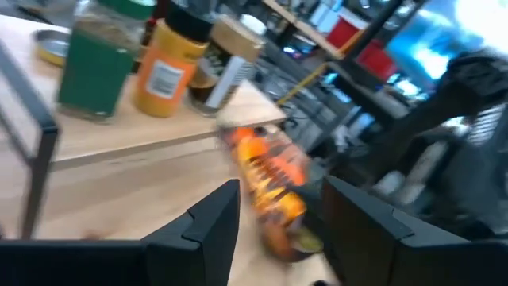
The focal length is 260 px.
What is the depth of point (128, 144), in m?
0.222
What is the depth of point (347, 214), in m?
0.079
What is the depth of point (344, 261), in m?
0.083
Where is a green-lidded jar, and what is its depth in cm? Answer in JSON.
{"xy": [108, 28], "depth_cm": 17.3}
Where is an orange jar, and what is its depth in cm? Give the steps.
Pixel: (178, 44)
Opposite edges: (147, 51), (193, 73)
Apparent span = √((193 - 147)² + (73 - 51)²) = 51 px
True span ≈ 4.6 cm
Distance = focal length · true span / apparent span = 260 · 4.6 / 51 = 23.5 cm
